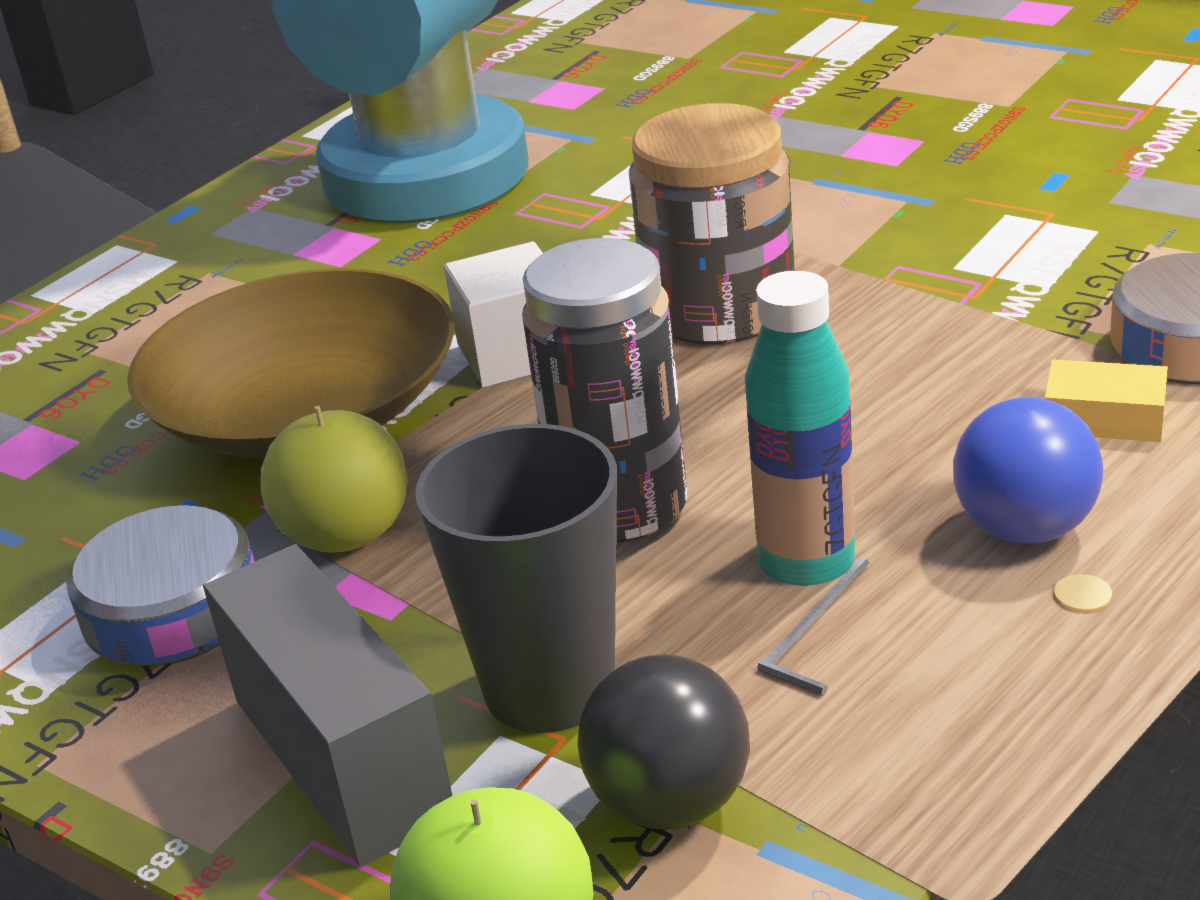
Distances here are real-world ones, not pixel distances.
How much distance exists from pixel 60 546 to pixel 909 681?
17.12 inches

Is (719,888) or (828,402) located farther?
(828,402)

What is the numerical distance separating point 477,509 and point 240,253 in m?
0.473

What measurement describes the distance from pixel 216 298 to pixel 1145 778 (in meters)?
1.009

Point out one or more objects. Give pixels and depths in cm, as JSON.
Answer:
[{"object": "hex key", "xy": [801, 629], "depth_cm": 77.8}, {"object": "bottle", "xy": [800, 435], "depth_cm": 76.3}]

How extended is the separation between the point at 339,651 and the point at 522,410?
0.934ft

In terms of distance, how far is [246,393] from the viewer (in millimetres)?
997

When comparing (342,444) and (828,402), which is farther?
(342,444)

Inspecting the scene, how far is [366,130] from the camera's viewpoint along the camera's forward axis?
46.19 inches

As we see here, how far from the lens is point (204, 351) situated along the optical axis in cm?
100.7

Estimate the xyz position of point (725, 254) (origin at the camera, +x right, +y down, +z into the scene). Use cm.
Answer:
(6.8, -10.6, 95.7)

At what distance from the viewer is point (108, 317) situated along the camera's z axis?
110.2 centimetres

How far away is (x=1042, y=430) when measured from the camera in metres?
0.780

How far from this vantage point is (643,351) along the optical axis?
2.603ft

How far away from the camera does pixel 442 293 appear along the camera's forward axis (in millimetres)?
1081

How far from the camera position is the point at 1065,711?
0.724m

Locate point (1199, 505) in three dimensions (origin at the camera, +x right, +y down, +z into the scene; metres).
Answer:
(0.280, 0.026, 0.827)
